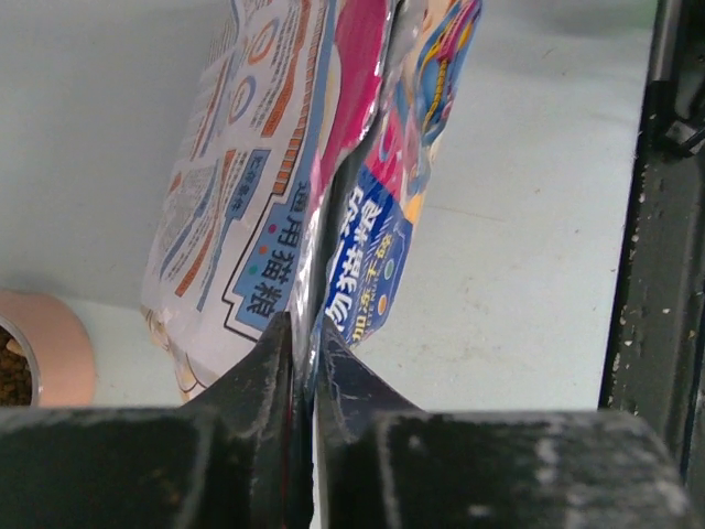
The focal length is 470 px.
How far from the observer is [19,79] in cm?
42.5

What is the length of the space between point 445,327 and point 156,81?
1.110 ft

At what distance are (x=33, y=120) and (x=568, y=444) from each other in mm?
522

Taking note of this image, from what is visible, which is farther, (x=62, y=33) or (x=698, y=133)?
(x=62, y=33)

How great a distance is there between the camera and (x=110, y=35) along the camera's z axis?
42.4 cm

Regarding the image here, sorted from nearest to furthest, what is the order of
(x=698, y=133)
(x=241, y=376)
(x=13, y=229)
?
(x=241, y=376) → (x=698, y=133) → (x=13, y=229)

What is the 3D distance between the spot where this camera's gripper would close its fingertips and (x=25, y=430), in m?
0.117

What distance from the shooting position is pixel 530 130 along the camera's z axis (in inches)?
16.07

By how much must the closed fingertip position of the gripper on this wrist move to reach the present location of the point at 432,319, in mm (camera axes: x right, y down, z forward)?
(81, 27, 250)

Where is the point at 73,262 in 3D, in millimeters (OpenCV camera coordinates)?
(-255, -2, 410)

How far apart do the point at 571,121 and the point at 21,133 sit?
49.4 cm

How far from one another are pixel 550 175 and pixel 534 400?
0.184 m

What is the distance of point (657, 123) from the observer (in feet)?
1.322

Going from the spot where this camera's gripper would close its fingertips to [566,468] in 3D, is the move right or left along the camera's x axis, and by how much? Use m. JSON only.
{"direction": "right", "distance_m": 0.030}

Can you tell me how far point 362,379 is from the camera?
0.093m

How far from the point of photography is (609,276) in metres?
0.398

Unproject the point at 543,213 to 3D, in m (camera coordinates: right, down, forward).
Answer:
(0.156, -0.042, 0.403)

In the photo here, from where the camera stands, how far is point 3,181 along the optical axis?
0.417 metres

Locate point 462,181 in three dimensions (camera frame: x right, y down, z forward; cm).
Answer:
(9.1, -7.0, 40.7)

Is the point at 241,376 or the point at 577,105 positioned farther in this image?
the point at 577,105

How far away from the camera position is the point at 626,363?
391mm

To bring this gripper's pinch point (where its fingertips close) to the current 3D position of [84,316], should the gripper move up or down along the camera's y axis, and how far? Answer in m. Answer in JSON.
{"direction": "down", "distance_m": 0.029}

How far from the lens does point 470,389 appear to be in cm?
39.4

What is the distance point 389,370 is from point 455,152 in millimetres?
341

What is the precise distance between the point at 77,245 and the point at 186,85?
17.7 centimetres

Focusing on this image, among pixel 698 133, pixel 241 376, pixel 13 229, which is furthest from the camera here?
pixel 13 229
